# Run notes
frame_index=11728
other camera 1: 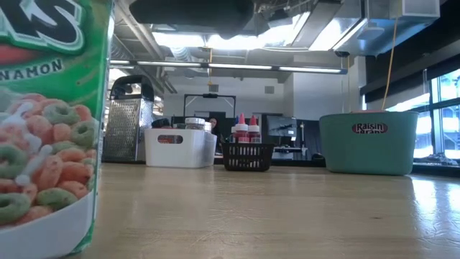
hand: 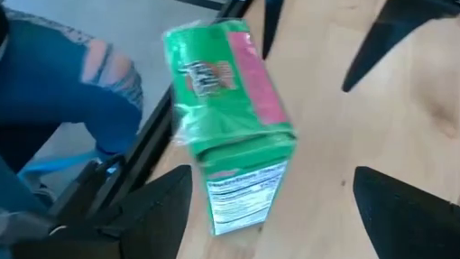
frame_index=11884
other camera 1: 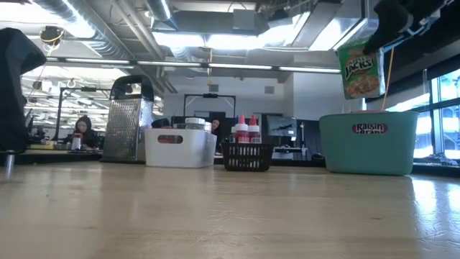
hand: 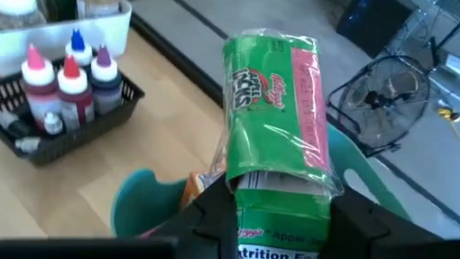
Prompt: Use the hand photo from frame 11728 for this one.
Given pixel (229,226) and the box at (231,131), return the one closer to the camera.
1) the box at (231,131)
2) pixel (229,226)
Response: 1

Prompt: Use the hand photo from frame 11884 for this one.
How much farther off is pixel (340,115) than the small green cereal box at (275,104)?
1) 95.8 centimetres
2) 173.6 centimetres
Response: 2

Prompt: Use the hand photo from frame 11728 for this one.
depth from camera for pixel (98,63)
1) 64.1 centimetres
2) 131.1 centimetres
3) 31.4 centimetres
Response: 1

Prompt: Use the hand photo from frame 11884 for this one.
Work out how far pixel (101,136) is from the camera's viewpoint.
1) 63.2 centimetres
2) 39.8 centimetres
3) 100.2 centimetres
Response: 2

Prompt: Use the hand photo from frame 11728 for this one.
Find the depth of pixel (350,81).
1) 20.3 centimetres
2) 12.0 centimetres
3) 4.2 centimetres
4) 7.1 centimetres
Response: 1

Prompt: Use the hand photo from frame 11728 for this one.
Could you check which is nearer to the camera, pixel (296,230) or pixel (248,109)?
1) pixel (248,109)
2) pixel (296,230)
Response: 1

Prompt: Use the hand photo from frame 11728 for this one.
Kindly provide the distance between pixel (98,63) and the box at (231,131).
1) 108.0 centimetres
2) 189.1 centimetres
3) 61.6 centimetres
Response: 3

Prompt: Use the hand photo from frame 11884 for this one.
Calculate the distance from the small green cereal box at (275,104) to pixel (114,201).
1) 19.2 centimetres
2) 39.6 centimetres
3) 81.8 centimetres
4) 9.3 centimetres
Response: 1

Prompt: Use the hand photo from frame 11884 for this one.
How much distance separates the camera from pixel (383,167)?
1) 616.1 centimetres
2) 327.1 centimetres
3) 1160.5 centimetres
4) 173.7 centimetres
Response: 4

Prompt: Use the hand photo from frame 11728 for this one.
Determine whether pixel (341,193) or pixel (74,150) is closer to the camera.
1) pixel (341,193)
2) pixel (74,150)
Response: 1

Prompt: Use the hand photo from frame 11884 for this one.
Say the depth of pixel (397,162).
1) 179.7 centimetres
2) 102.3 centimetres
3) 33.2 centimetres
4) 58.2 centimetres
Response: 1

